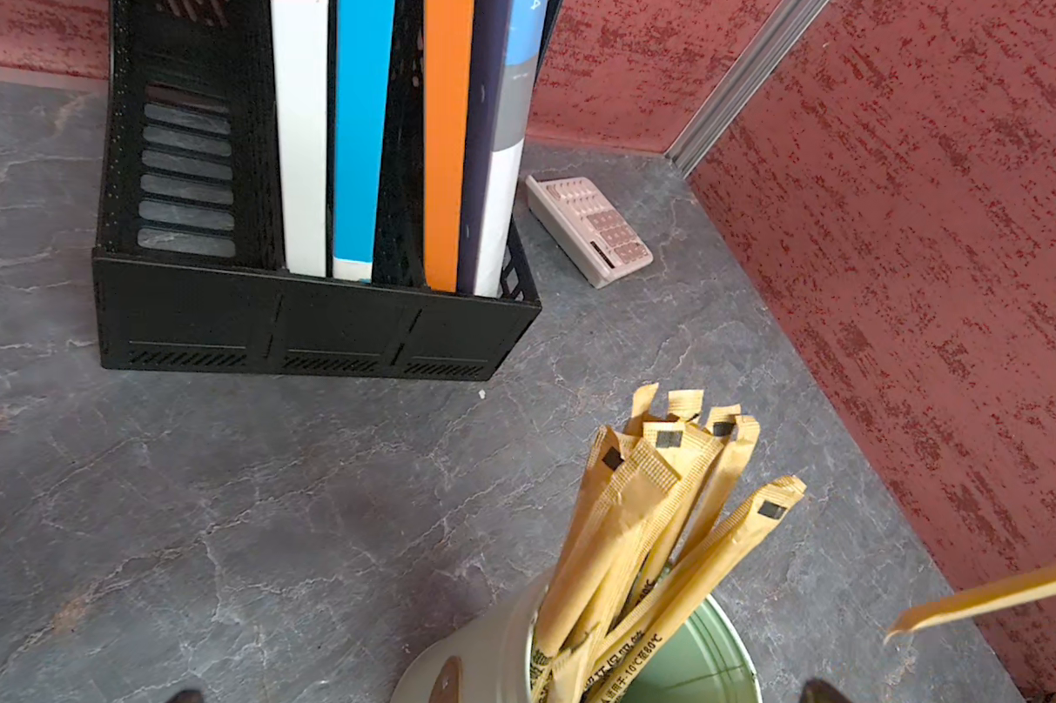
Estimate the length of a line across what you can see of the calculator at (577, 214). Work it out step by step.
Physical size ~ 11.8 cm
Endpoints: (549, 180), (626, 274)
Apparent size = sqrt((626 - 549)**2 + (274 - 180)**2) = 122 px
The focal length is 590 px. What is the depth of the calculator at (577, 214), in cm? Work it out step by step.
Depth = focal length * physical size / apparent size = 590 * 11.8 / 122 = 57.1 cm
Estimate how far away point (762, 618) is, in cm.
46.7
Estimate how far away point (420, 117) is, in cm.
29.1
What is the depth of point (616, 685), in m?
0.236
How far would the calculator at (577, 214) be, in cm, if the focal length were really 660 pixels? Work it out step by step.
Depth = focal length * physical size / apparent size = 660 * 11.8 / 122 = 63.8 cm
